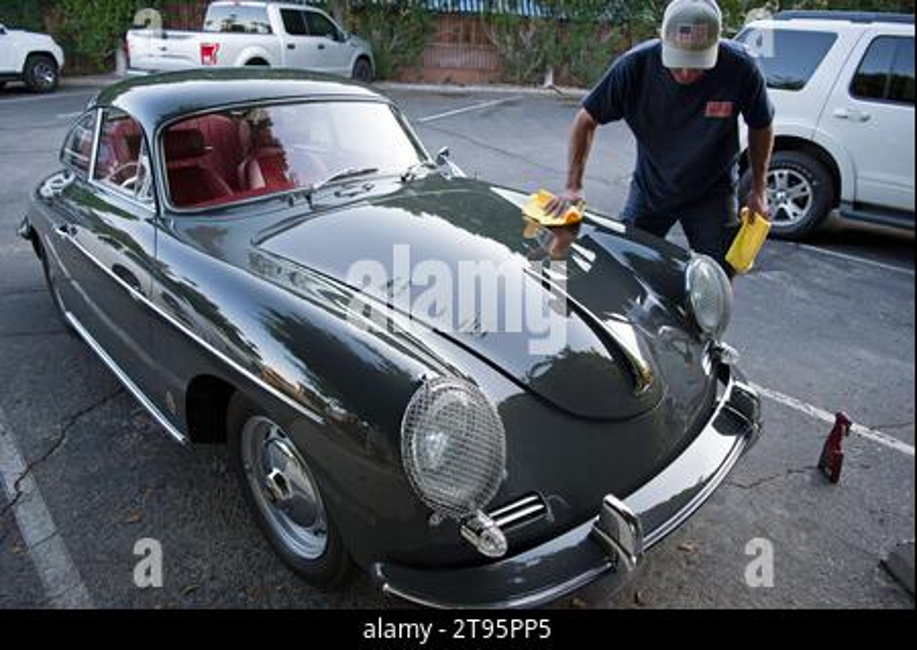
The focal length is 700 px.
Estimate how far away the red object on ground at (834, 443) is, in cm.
291.4
